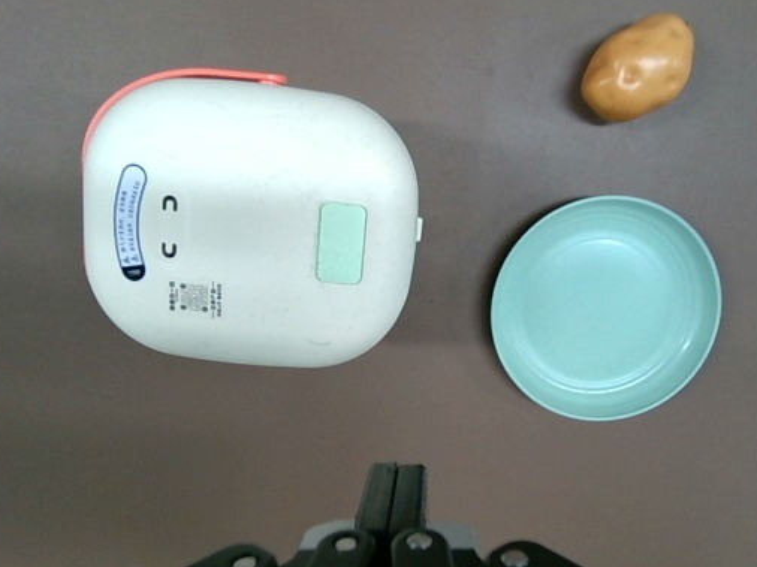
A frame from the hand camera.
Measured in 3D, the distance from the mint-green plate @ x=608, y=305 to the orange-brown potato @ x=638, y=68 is 19.9 cm.
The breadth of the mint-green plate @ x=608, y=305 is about 19.8 cm.
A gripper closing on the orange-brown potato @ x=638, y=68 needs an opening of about 9.1 cm.
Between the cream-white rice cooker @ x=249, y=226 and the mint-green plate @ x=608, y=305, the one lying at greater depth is the mint-green plate.
